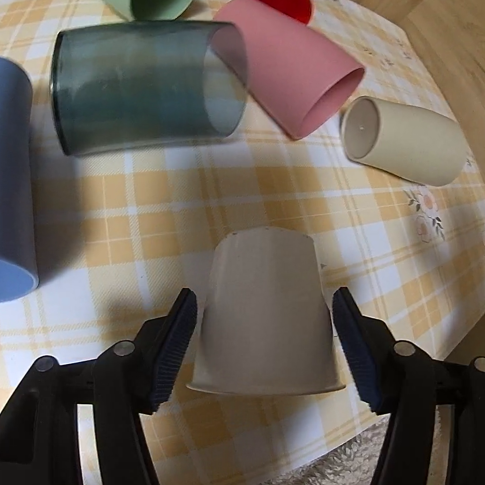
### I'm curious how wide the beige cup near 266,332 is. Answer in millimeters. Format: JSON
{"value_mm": 46}

